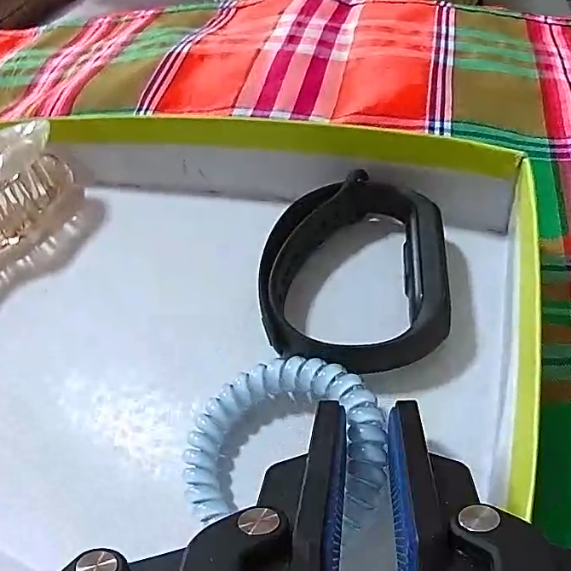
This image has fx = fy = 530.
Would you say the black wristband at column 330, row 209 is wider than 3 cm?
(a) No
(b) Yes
(b)
